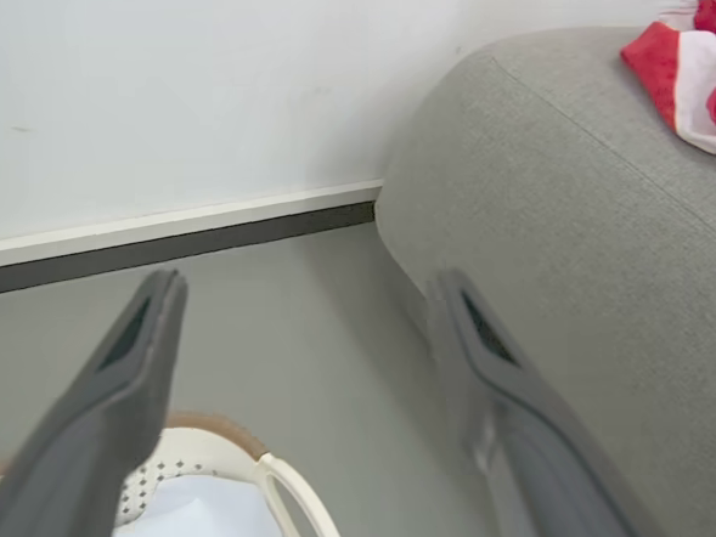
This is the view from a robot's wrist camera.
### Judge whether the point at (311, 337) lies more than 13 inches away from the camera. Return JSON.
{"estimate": true}

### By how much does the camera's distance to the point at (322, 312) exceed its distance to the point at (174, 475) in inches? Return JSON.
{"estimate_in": 10.9}

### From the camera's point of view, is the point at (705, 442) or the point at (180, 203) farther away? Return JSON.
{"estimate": "point at (180, 203)"}

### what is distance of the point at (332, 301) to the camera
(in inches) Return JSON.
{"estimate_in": 28.4}

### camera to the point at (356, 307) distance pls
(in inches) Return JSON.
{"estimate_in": 28.5}

